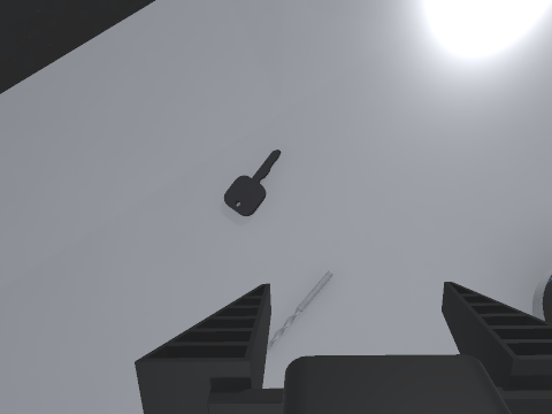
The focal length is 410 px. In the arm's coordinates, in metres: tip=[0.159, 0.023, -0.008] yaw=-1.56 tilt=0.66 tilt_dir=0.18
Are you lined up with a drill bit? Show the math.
Drill bit: at (300, 307)
Going straight down, the gripper lands at: (359, 308)
Gap right in the picture ≈ -0.035 m
Gap up in the picture ≈ 0.001 m
Picture right, in the arm's axes = (cos(yaw), sin(yaw)) = (cos(-1.56), sin(-1.56)) = (0.011, -1.000)
Picture up, in the arm's axes = (-sin(yaw), cos(yaw)) = (1.000, 0.011)
Move = gap right × picture right + gap up × picture up = -0.035 × (0.011, -1.000) + 0.001 × (1.000, 0.011) = (0.001, 0.035) m
Goal = tip + move = (0.159, 0.023) + (0.001, 0.035) = (0.160, 0.058) m
Distance to move = √(0.001² + 0.035²) = 0.035 m
Lined up (within 0.02 m)? 0.035 ≥ 0.02, so no
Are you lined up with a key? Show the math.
Key: at (250, 189)
Going straight down, the gripper lands at: (359, 308)
Gap right in the picture ≈ -0.068 m
Gap up in the picture ≈ 0.080 m
Picture right, in the arm's axes = (cos(yaw), sin(yaw)) = (cos(-1.56), sin(-1.56)) = (0.011, -1.000)
Picture up, in the arm's axes = (-sin(yaw), cos(yaw)) = (1.000, 0.011)
Move = gap right × picture right + gap up × picture up = -0.068 × (0.011, -1.000) + 0.080 × (1.000, 0.011) = (0.079, 0.069) m
Goal = tip + move = (0.159, 0.023) + (0.079, 0.069) = (0.238, 0.092) m
Distance to move = √(0.079² + 0.069²) = 0.105 m
Lined up (within 0.02 m)? 0.105 ≥ 0.02, so no
